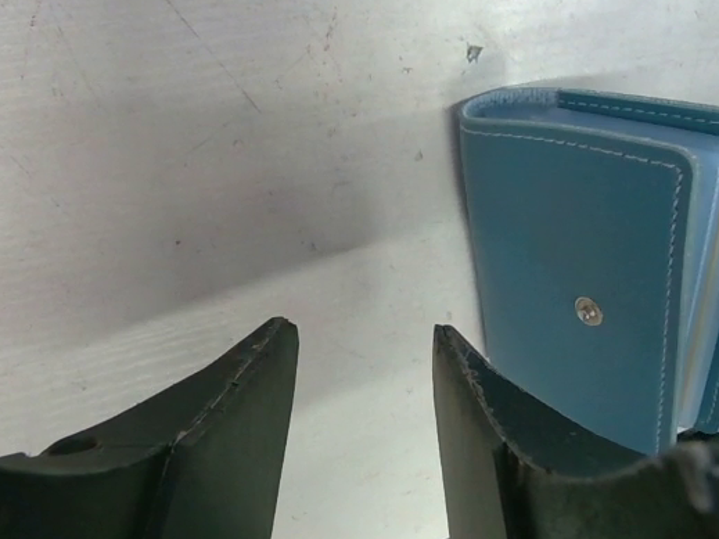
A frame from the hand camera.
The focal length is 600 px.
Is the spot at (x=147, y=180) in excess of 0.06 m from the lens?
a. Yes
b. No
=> a.
